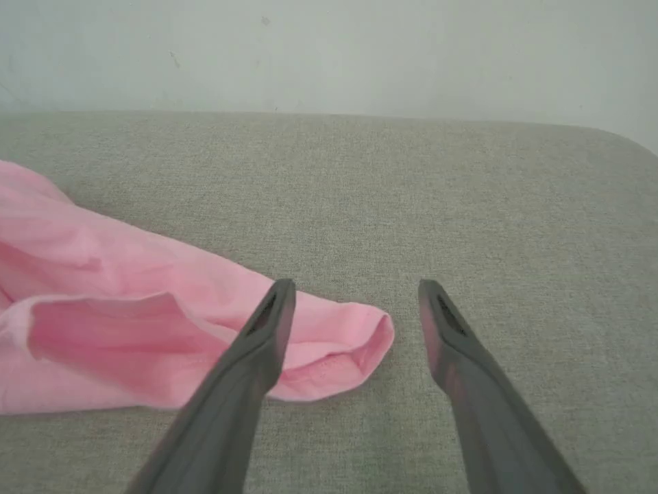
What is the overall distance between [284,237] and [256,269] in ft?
0.095

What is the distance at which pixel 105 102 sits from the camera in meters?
0.500

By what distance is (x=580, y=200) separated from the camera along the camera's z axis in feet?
0.833

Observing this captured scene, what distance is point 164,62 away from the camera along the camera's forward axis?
17.66 inches

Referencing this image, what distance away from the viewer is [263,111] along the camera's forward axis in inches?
19.38

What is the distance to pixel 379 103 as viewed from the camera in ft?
1.546

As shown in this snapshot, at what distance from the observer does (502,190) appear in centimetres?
25.8

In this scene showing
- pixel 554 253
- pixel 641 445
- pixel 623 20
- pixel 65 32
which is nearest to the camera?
pixel 641 445

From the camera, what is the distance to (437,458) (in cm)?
14.4

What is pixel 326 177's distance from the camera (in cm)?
26.4

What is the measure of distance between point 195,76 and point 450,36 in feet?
1.092

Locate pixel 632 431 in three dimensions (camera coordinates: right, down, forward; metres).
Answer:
(0.148, 0.091, 0.148)

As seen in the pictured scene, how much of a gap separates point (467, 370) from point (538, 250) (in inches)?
7.23

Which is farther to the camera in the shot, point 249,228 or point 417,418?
point 249,228

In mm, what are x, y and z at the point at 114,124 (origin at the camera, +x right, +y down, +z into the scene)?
(-201, -115, 328)

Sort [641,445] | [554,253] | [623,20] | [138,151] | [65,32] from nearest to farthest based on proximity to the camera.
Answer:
[641,445], [554,253], [138,151], [623,20], [65,32]

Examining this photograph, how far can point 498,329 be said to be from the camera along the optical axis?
18.1cm

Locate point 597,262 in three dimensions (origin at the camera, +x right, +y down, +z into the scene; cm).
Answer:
(18.2, 1.1, 21.3)

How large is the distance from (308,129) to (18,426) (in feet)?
0.899

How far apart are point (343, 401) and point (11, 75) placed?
62.5 cm

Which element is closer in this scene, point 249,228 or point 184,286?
point 184,286

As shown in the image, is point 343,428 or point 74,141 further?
point 74,141

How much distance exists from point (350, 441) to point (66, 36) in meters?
0.559
